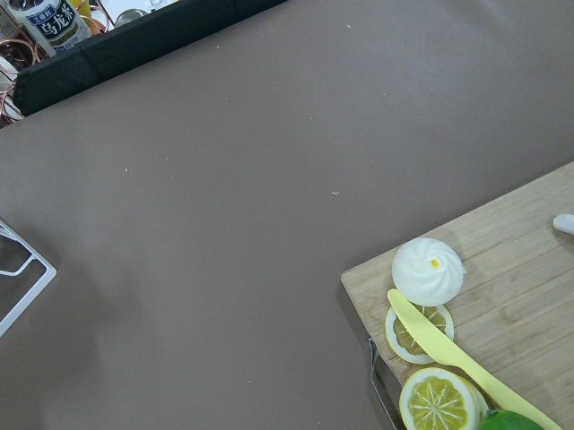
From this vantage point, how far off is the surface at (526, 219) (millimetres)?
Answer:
~389 millimetres
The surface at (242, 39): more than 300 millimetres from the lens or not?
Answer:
yep
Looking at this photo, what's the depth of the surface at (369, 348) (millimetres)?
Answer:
~376 millimetres
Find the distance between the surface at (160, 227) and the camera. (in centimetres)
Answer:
~43.8 centimetres
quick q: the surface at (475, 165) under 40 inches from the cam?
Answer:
yep
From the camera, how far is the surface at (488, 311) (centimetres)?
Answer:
~36.3 centimetres
